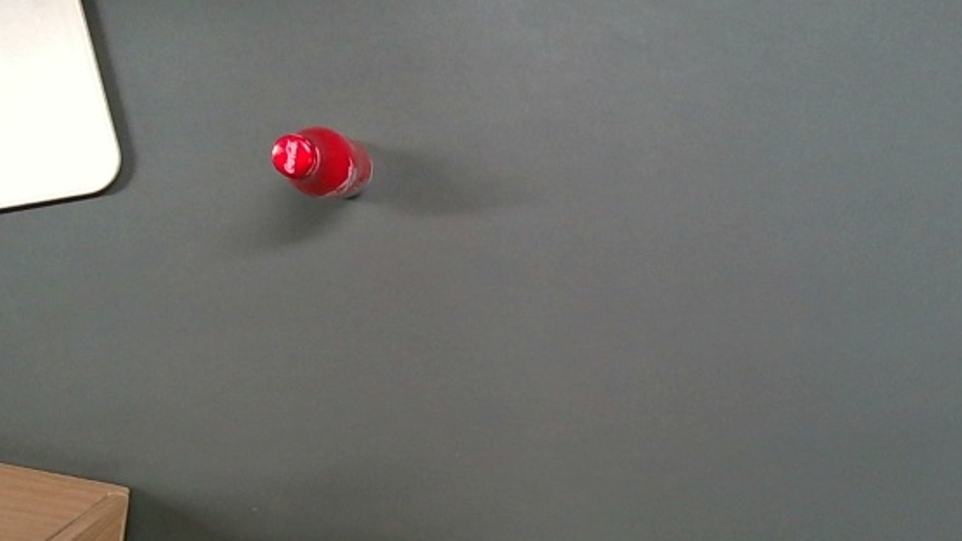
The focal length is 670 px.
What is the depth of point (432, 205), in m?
0.62
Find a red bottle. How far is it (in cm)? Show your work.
Location: (326, 165)
Edges: (322, 127), (322, 196)
Size in pixels = 196 − 127 = 69 px
Physical size ≈ 5.2 cm
Depth = focal length × physical size ÷ size in pixels = 670 × 5.2 ÷ 69 = 50.5 cm
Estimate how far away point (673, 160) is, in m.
0.62
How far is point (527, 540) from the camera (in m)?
0.69
